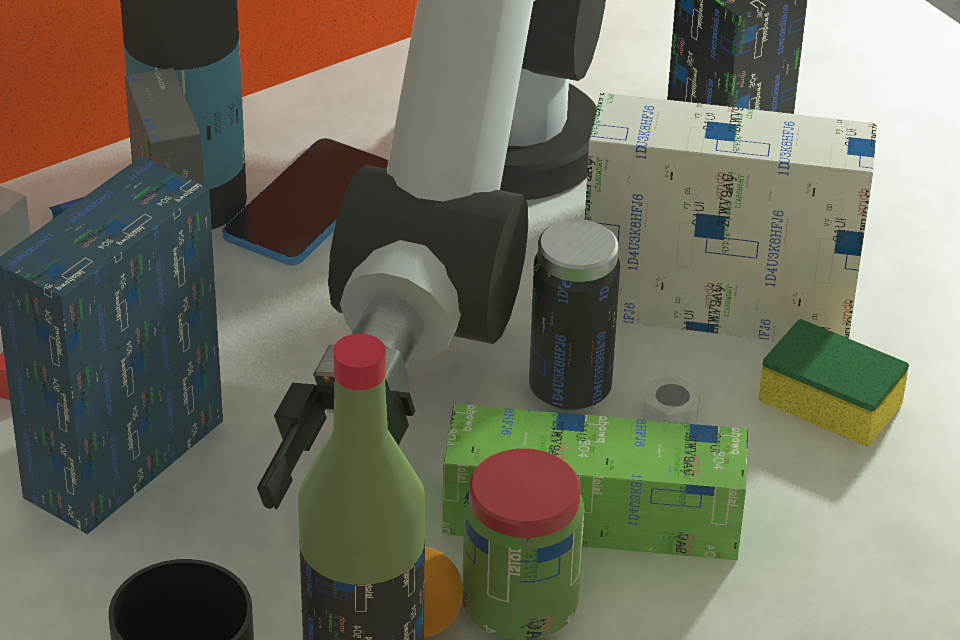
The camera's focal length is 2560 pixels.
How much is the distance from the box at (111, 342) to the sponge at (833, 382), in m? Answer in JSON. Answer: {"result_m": 0.52}
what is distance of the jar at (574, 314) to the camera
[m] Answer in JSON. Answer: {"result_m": 1.81}
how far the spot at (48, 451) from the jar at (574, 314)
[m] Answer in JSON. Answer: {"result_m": 0.38}
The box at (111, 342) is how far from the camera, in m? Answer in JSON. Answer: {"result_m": 1.69}
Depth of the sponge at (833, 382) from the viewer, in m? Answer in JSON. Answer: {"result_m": 1.84}
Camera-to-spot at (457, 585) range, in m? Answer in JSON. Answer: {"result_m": 1.68}
